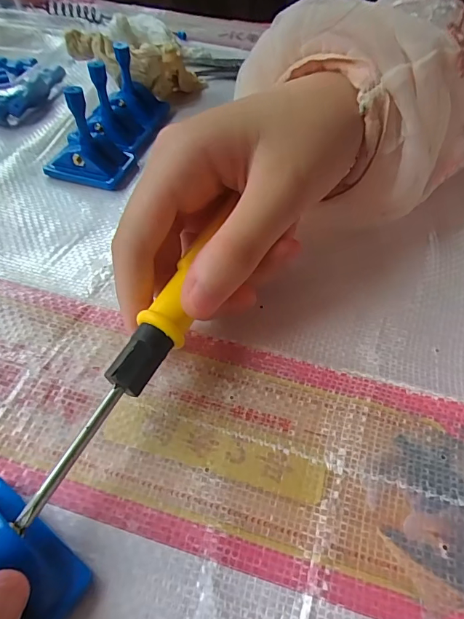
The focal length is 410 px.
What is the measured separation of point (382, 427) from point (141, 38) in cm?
37.0

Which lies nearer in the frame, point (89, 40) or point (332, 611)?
point (332, 611)

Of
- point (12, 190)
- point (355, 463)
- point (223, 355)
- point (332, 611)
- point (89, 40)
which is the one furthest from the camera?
point (89, 40)

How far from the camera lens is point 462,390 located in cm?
15.5

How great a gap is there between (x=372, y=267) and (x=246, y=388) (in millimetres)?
91

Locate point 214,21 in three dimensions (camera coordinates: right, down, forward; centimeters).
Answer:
(-1.8, -30.6, 43.7)

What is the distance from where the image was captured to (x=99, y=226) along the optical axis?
21.1 cm

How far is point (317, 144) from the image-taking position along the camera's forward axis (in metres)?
0.143

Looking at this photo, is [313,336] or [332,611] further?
[313,336]

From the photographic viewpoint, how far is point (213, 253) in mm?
133

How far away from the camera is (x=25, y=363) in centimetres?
15.4

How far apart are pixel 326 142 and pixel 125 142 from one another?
0.512ft

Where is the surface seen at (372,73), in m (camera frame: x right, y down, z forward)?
(0.051, -0.085, 0.149)

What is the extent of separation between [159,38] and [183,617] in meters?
0.396

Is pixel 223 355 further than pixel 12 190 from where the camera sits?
No

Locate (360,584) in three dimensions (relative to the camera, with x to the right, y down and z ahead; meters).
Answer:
(0.036, 0.077, 0.115)

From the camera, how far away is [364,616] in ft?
0.361

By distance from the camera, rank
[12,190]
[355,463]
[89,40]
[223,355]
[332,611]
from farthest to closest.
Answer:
[89,40] > [12,190] > [223,355] > [355,463] > [332,611]

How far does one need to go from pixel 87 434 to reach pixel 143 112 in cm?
22.7

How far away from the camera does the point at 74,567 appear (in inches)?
4.39

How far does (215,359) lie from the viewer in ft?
0.525

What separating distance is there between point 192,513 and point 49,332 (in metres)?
0.089

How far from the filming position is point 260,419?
146 mm
